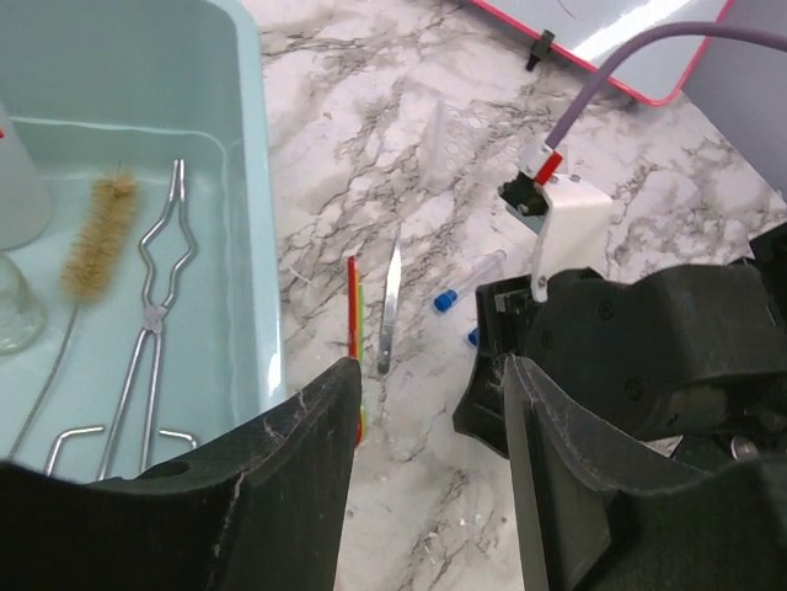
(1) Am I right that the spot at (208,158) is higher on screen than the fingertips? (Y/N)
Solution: Y
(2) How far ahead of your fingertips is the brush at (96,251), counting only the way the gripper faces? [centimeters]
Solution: 15.8
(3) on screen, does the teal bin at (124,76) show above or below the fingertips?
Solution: above
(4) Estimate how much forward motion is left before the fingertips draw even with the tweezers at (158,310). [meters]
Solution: 0.137
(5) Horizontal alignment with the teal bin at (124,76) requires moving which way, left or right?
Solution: left
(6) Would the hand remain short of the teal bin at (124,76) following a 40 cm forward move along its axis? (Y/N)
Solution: N
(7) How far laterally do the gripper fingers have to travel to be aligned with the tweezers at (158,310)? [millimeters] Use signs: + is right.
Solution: -189
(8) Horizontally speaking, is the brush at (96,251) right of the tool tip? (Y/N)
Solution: N
